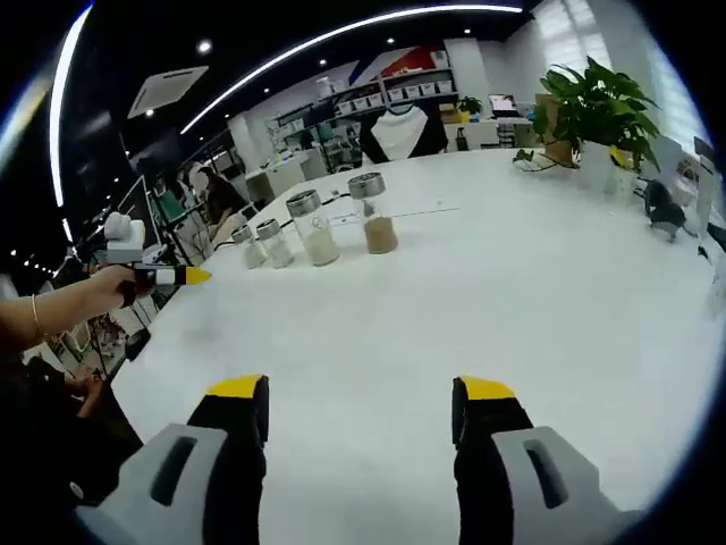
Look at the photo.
**Question:** What depth does the camera see the spot at pixel x=290, y=278 at?
(A) 41 centimeters
(B) 73 centimeters
**Answer:** A

**Question:** How far is the spot at pixel x=418, y=439 to the spot at pixel x=219, y=374?
(A) 26 centimeters
(B) 39 centimeters
**Answer:** A

**Question:** how far apart the spot at pixel x=339, y=269 and the spot at pixel x=454, y=294
(A) 56 centimeters
(B) 19 centimeters
(C) 32 centimeters
**Answer:** B

**Question:** distance camera the spot at pixel x=219, y=374
(A) 26 centimeters
(B) 49 centimeters
**Answer:** A

